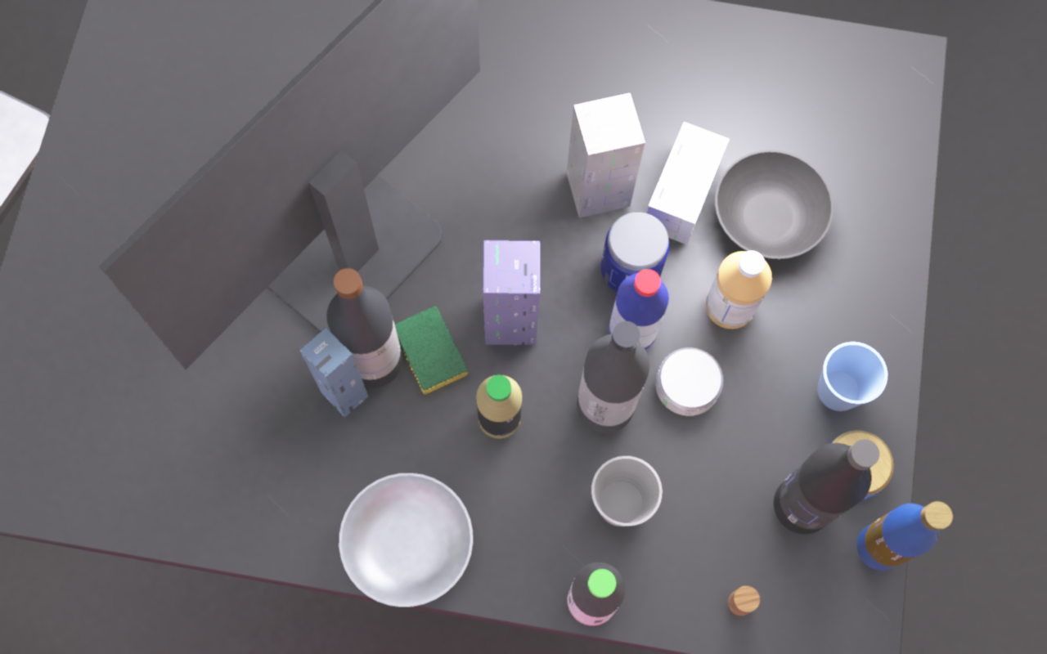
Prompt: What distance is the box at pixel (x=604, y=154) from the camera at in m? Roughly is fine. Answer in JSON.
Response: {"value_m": 1.6}

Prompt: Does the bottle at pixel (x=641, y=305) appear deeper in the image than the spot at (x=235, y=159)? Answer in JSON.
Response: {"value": true}

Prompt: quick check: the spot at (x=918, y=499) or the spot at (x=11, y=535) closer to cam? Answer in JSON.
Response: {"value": "spot at (x=11, y=535)"}

